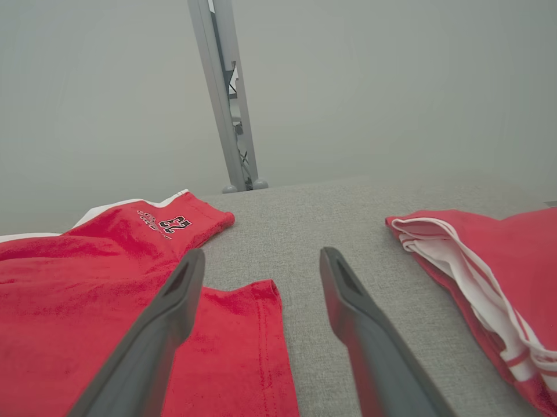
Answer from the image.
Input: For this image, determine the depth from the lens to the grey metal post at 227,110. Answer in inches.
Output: about 23.7 in
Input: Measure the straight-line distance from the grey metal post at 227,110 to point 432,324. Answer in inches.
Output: about 21.1 in
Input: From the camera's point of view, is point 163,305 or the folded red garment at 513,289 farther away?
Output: the folded red garment at 513,289
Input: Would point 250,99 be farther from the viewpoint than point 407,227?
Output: yes
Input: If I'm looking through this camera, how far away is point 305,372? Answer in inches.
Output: about 7.2 in
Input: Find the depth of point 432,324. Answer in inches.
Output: about 8.0 in
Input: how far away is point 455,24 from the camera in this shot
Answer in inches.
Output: about 21.1 in
